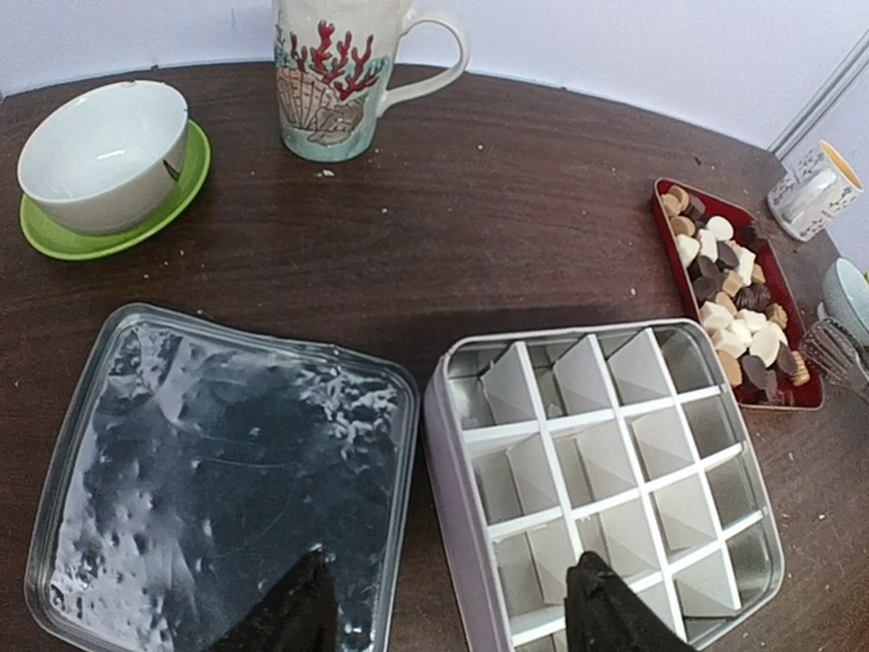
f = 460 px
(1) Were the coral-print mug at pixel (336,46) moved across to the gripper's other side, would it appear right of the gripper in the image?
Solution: yes
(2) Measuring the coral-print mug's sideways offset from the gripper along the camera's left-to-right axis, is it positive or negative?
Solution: negative
